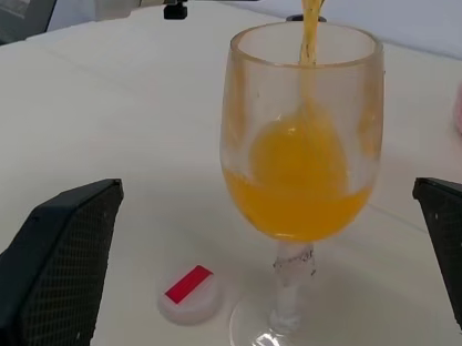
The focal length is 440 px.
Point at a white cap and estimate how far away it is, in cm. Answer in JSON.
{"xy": [190, 299], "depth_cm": 25.4}
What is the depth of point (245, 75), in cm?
16.2
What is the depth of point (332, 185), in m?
0.170
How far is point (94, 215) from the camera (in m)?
0.084
